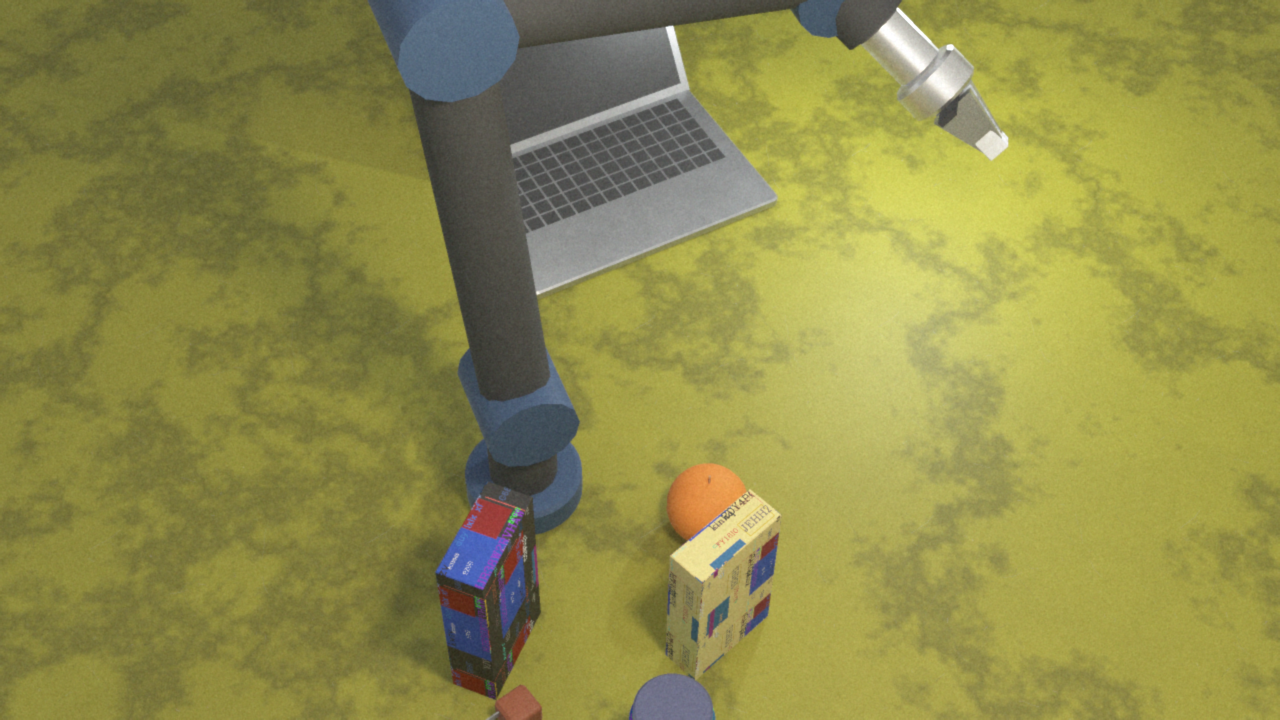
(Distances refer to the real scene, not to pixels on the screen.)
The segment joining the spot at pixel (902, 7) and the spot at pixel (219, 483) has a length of 103cm.
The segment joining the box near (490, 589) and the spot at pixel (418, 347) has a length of 44cm.
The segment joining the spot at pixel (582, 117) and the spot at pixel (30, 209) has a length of 62cm.
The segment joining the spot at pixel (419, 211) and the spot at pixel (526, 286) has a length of 53cm.
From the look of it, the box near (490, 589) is 133cm from the camera.
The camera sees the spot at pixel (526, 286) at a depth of 133cm.
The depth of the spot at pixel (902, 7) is 206cm.
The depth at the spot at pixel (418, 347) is 170cm.
